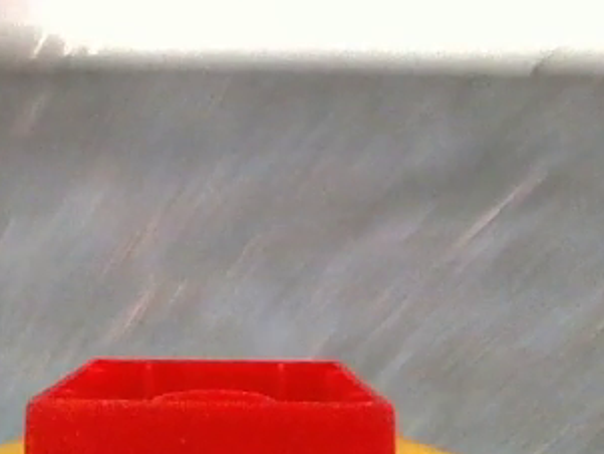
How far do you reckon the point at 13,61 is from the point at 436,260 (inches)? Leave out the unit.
5.4

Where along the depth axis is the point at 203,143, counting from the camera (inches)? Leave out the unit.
8.6

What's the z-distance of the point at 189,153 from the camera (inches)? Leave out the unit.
8.6

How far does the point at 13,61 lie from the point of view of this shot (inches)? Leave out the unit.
9.1

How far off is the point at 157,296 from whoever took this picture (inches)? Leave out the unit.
8.3

